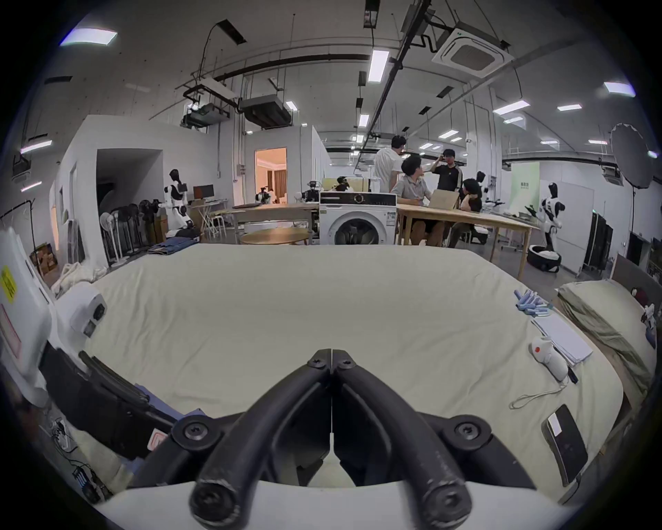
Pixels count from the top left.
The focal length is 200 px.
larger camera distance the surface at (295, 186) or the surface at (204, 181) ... surface at (295, 186)
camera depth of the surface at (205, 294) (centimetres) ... 50
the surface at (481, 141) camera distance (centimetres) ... 418
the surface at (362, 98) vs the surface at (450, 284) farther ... surface at (362, 98)
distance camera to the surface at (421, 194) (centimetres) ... 208
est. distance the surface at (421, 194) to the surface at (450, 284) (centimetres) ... 188
